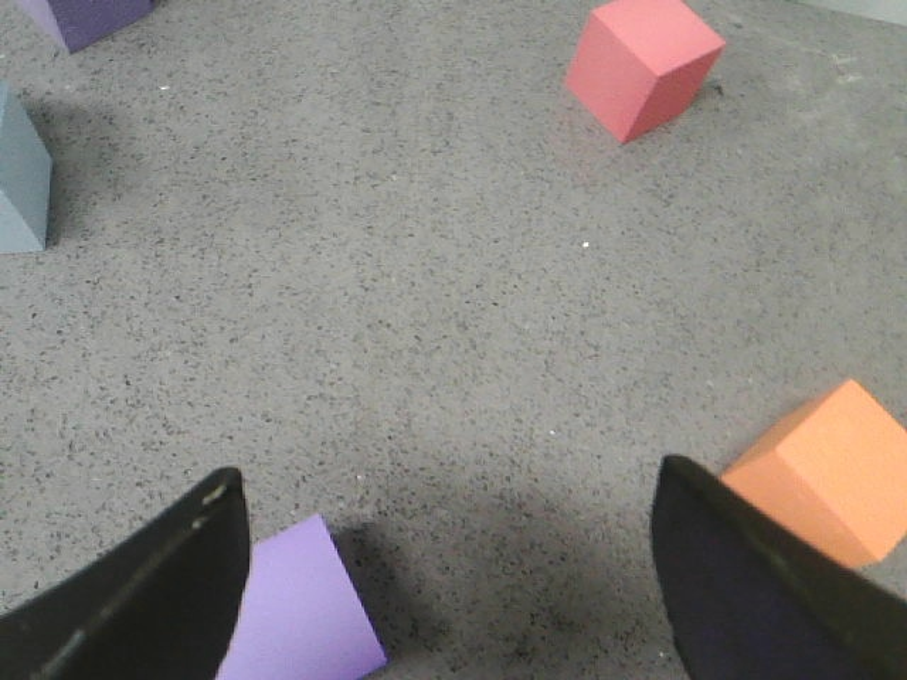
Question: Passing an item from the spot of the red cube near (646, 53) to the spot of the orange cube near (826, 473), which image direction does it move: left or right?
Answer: Right.

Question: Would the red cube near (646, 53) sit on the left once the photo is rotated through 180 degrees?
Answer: Yes.

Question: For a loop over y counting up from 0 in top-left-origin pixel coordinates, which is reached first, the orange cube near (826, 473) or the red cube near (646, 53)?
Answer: The red cube.

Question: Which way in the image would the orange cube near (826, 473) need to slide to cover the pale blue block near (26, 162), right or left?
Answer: Left.

